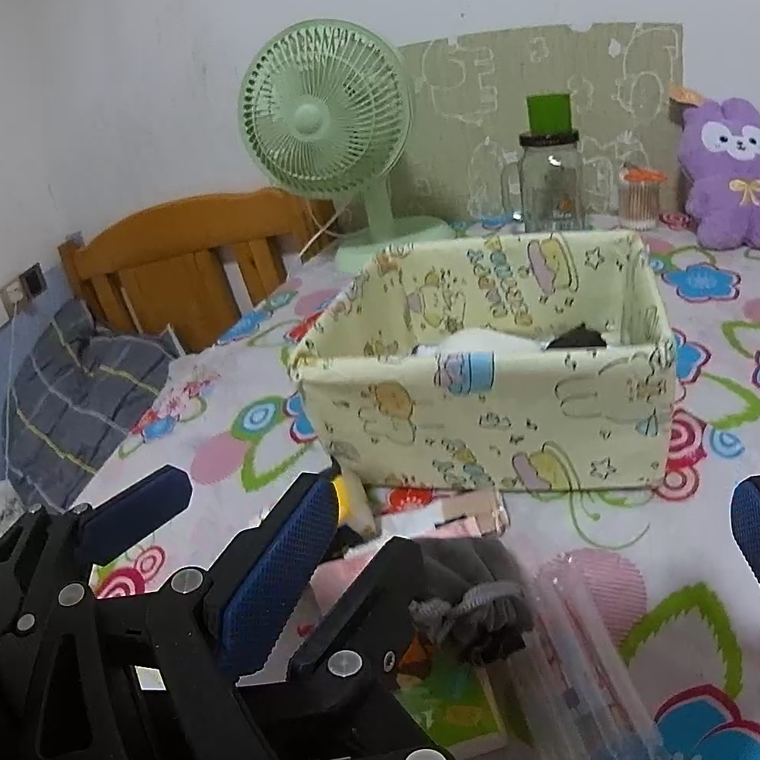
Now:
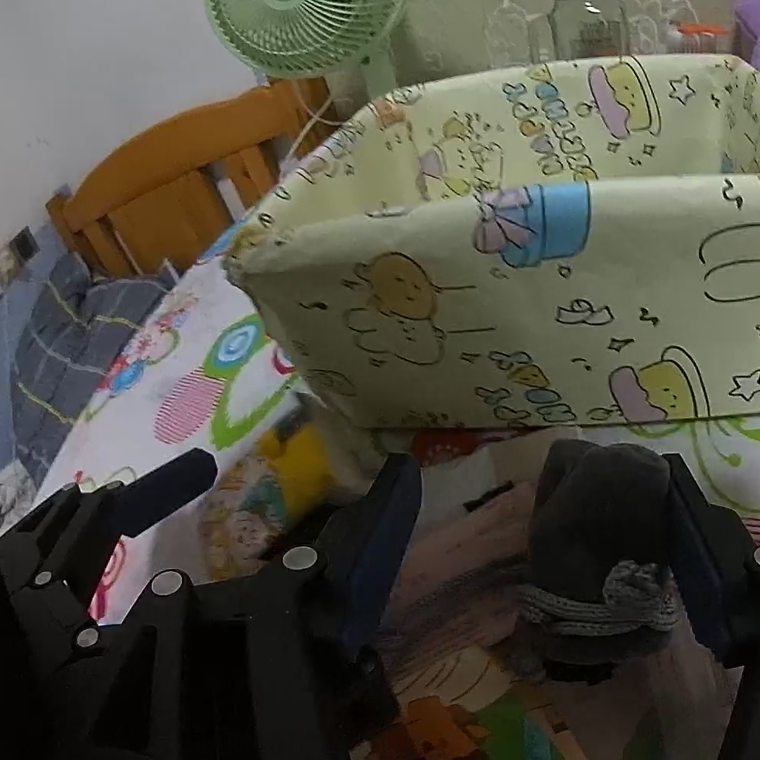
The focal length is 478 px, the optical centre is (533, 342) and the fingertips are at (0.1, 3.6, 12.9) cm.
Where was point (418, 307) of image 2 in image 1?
[402, 411]
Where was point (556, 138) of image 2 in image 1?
[503, 291]
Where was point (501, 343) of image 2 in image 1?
[448, 434]
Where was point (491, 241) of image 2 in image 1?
[442, 380]
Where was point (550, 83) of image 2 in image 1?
[500, 252]
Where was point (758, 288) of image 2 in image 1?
[595, 410]
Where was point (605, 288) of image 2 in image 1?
[505, 408]
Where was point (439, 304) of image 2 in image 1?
[414, 410]
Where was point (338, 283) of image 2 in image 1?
[358, 393]
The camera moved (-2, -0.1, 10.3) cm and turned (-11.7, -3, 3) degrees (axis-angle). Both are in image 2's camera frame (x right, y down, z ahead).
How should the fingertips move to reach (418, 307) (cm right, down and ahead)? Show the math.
Same point in image 1: (402, 411)
Lens distortion: too large to triangulate
Depth by eye ≈ 13.0 cm
Right of the camera = (x - centre x) * depth / focal length = (418 - 533) * 13.0 / 478 = -3.1 cm
Down from the camera = (y - centre y) * depth / focal length = (307 - 342) * 13.0 / 478 = -1.0 cm
From the fingertips = (right, down, depth) - fingertips = (-3.1, -1.0, 13.0) - (0.1, 3.6, 12.9) = (-3.2, -4.6, 0.1) cm
Between the fingers? no
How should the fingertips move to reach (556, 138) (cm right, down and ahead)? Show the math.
Same point in image 1: (503, 291)
Lens distortion: too large to triangulate
Depth by eye ≈ 23.3 cm
Right of the camera ≈ 1.2 cm
Down from the camera ≈ -10.6 cm
From the fingertips = (right, down, depth) - fingertips = (1.2, -10.6, 23.3) - (0.1, 3.6, 12.9) = (1.1, -14.2, 10.4) cm
Between the fingers? no
